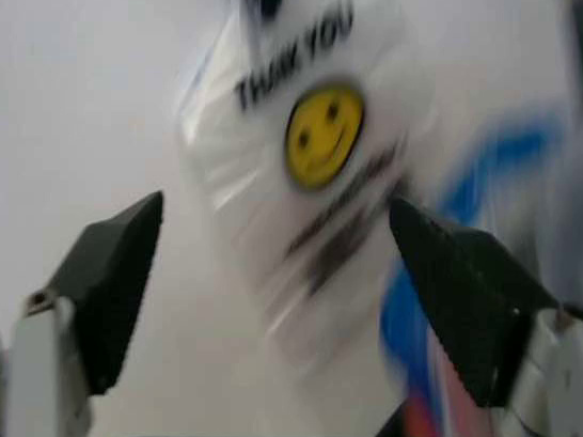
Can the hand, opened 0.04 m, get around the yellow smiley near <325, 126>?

No

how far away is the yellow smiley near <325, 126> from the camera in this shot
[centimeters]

It's roughly 40.5 cm from the lens.

